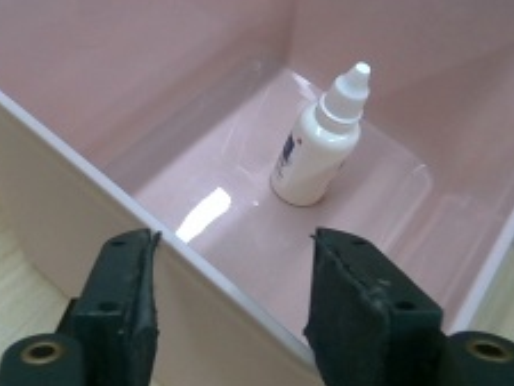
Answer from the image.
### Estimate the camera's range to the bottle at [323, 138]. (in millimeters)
227

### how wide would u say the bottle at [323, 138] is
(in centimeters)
2.9

